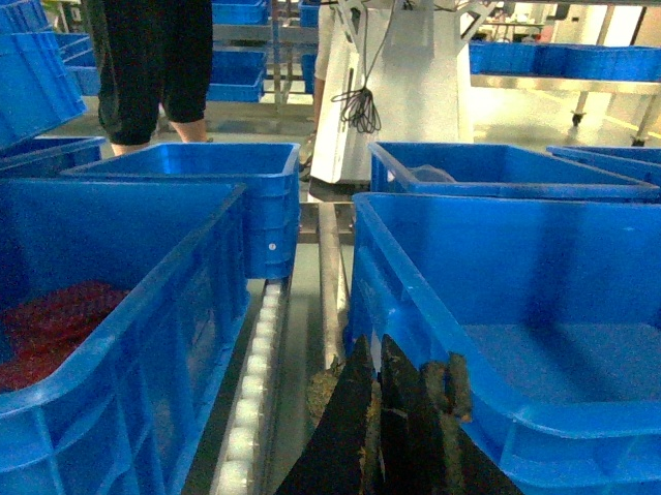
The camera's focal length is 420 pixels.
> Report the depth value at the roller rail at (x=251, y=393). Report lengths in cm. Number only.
41.8
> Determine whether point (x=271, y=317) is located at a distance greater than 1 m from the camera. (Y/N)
N.
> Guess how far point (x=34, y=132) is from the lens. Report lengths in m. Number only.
0.775
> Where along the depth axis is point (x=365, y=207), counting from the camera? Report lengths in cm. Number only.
39.3
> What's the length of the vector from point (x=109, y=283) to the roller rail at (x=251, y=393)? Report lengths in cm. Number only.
28.1
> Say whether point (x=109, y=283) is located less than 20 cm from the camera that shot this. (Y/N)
N.
